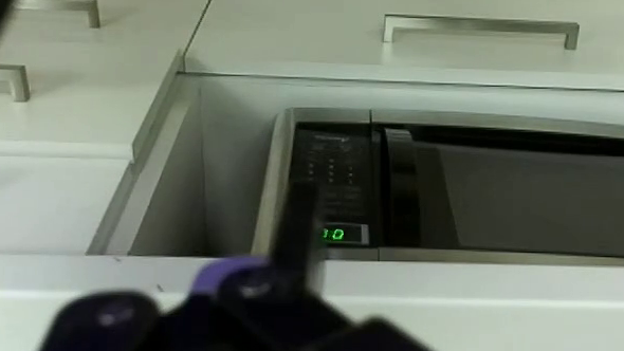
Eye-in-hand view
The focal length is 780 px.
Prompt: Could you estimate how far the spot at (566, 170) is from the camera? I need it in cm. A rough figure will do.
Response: Approx. 76 cm

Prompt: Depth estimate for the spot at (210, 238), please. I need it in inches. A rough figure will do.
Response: Approx. 36 in

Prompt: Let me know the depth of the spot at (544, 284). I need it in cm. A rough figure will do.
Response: Approx. 48 cm

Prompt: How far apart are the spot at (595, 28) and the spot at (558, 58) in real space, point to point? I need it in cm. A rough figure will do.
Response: Approx. 14 cm

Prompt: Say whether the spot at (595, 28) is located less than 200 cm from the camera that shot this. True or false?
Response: True

